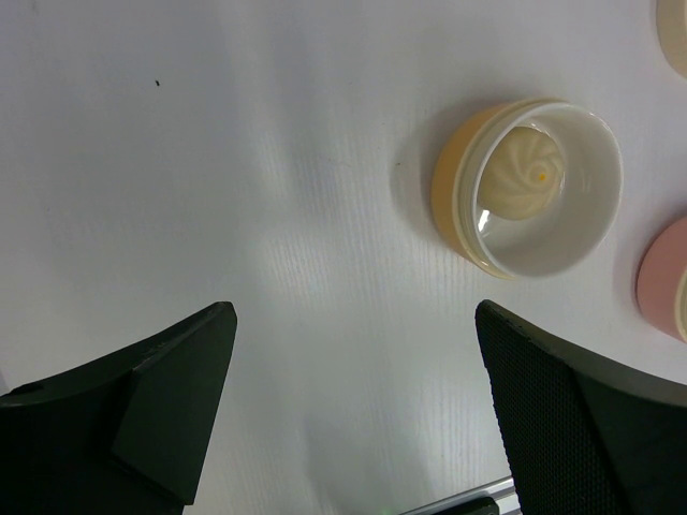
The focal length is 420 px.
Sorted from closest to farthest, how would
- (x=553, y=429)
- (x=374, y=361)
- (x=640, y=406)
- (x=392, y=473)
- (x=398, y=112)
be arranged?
(x=640, y=406) < (x=553, y=429) < (x=398, y=112) < (x=374, y=361) < (x=392, y=473)

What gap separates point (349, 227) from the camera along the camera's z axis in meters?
0.283

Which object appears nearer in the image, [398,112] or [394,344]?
[398,112]

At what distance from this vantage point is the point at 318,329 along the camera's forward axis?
0.297 metres

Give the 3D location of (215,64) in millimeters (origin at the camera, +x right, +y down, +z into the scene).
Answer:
(-76, -110, 236)

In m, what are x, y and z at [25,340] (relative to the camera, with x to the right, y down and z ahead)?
(-0.194, 0.049, 0.248)

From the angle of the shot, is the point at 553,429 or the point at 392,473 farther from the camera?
the point at 392,473

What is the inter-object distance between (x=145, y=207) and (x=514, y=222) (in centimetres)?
24.6

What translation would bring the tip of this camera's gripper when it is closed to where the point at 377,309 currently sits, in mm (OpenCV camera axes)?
(20, 18, 155)

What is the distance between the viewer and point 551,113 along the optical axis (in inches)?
9.65

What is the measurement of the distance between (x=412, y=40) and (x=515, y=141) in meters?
0.090

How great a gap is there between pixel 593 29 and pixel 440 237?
0.590ft

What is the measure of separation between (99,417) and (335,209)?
0.215 metres

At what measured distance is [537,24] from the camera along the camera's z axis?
0.279m

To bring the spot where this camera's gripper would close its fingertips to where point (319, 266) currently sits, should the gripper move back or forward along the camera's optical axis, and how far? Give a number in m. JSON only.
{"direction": "forward", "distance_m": 0.135}

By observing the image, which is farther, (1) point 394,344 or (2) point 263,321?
(1) point 394,344

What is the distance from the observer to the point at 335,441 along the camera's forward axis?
1.071 feet

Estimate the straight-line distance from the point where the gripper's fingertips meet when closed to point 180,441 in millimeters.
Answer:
68

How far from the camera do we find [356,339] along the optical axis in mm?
307

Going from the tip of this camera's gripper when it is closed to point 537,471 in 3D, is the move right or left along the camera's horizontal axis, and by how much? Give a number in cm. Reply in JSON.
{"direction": "right", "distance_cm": 4.4}

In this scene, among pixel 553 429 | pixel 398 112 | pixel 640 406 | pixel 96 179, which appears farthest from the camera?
pixel 398 112

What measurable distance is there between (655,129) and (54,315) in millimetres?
446

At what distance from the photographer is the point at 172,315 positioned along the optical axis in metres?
0.268

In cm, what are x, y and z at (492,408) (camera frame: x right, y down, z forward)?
(12.3, 12.9, 35.9)

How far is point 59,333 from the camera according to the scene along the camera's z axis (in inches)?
9.93

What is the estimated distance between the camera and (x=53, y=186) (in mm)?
231

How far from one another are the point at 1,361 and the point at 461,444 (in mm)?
340
